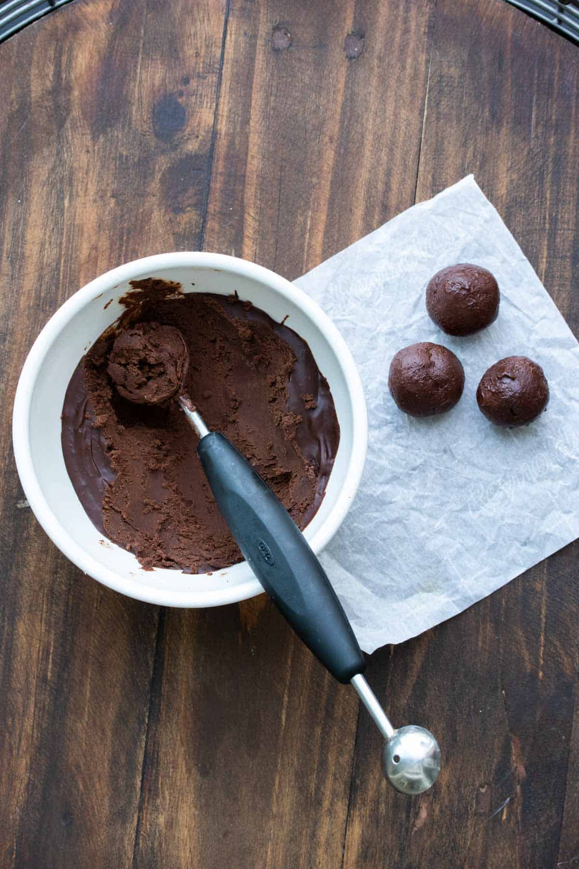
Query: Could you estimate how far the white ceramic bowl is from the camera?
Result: About 0.430 m from the camera.
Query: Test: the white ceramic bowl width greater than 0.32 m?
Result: No.
